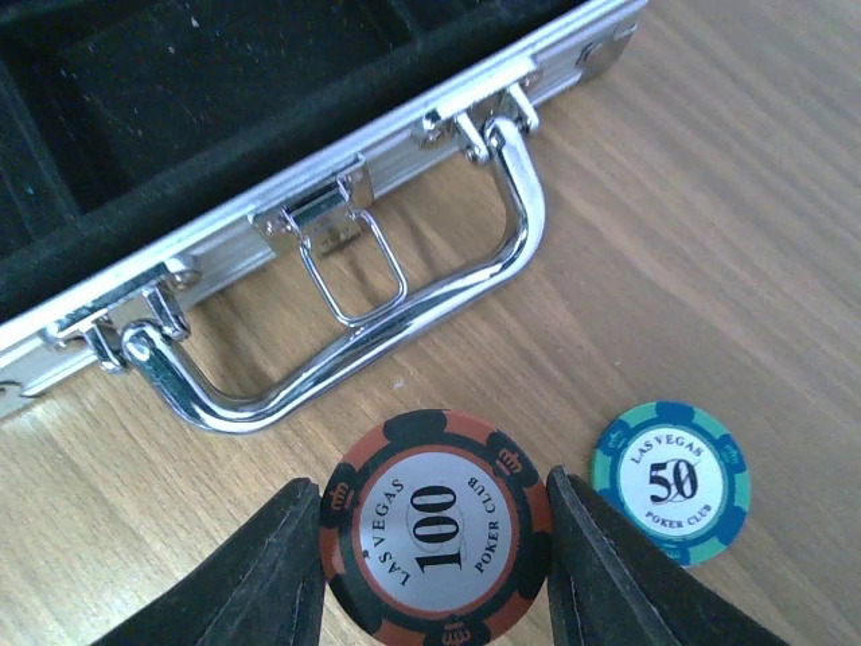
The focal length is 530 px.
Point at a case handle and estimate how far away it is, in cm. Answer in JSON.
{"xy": [151, 350], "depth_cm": 11.4}
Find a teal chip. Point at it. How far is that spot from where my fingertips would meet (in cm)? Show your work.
Where the fingertips would meet: at (435, 506), depth ≈ 9.6 cm
Teal chip: at (667, 464), depth ≈ 13.2 cm
Ahead = object depth − fingertip depth = 13.2 − 9.6 = 3.6 cm
Right of the fingertips ≈ 5.9 cm
Down from the fingertips ≈ 0.2 cm
Distance = √(ahead² + right² + down²) = √(3.6² + 5.9² + 0.2²) = 6.9 cm
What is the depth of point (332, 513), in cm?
8.8
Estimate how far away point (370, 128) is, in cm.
11.7
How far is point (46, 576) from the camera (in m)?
0.128
